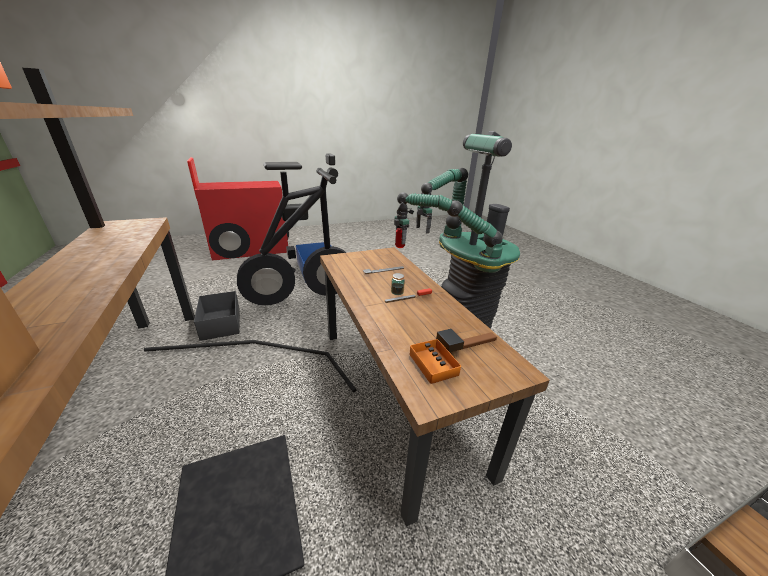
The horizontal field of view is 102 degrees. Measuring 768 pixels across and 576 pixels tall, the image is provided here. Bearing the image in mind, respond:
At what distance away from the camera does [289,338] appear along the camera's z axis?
118.43 inches

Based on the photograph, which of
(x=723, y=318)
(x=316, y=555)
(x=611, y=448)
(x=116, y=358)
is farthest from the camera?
(x=723, y=318)

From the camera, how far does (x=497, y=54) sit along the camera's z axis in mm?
6260

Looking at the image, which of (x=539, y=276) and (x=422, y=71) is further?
(x=422, y=71)

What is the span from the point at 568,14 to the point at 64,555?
7.872 metres

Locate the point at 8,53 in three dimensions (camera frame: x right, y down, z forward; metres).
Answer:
(-4.576, -2.858, 3.782)

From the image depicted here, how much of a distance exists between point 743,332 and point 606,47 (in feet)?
13.575

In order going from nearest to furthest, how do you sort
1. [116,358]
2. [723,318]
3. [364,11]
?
[116,358], [723,318], [364,11]

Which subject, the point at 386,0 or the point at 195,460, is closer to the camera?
the point at 195,460

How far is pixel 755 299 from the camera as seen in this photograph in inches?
136.17

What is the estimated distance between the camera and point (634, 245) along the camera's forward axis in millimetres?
4492

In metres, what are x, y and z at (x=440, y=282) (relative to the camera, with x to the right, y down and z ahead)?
(0.762, -0.074, 4.186)

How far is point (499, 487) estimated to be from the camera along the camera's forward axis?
184.8 centimetres

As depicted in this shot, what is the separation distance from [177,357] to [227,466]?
1294mm

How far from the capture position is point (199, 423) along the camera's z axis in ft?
7.051

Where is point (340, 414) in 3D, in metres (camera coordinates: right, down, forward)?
(-0.317, 0.921, 2.260)

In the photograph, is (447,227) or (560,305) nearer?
(447,227)

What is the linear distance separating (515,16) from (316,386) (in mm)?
7300

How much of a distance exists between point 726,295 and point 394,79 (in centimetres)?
574.3

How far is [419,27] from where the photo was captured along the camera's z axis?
5.324 m

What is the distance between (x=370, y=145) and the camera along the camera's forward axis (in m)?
5.903

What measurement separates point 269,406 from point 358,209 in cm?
480.5

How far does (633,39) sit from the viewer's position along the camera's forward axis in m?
4.136
